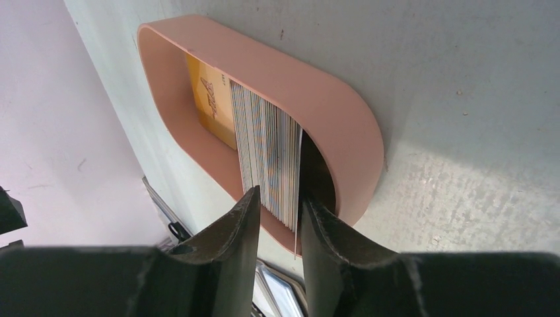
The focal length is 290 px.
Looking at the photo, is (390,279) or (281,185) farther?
(281,185)

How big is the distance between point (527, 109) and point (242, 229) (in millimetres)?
98

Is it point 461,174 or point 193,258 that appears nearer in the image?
point 193,258

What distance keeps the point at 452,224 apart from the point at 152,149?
1.745 ft

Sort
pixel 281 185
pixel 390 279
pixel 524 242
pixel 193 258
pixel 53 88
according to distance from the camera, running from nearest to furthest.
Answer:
pixel 390 279
pixel 193 258
pixel 524 242
pixel 281 185
pixel 53 88

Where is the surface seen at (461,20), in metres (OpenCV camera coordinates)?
(0.059, -0.045, 0.092)

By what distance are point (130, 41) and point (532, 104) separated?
393mm

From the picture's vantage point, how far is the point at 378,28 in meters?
0.114

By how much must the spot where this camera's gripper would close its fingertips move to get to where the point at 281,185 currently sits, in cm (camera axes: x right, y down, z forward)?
(0.1, -0.2, 0.6)

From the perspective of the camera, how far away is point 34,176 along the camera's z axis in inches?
25.13

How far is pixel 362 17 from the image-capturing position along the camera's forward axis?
11.7cm

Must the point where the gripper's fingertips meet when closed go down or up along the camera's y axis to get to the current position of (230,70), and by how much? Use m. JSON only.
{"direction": "up", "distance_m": 0.057}

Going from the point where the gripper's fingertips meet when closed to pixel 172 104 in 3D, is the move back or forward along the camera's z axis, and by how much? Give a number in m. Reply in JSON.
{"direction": "forward", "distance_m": 0.095}

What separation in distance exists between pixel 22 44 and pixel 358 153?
0.702m

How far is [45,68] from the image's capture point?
0.571 m

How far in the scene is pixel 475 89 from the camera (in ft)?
0.323

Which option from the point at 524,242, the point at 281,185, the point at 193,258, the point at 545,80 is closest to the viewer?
the point at 193,258

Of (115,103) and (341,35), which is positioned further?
(115,103)

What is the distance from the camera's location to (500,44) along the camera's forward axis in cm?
8.8

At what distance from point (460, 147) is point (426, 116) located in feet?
0.058

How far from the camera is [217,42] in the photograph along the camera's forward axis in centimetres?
15.7

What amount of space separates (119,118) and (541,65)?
736 millimetres

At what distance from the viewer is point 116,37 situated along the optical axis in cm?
38.5

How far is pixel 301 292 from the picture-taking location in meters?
0.297

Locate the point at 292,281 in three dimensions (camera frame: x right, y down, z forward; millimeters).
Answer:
(11, 132, 306)

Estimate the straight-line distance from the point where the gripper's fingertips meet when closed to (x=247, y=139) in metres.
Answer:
0.037

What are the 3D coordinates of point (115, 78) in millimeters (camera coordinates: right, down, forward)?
(-297, -143, 503)
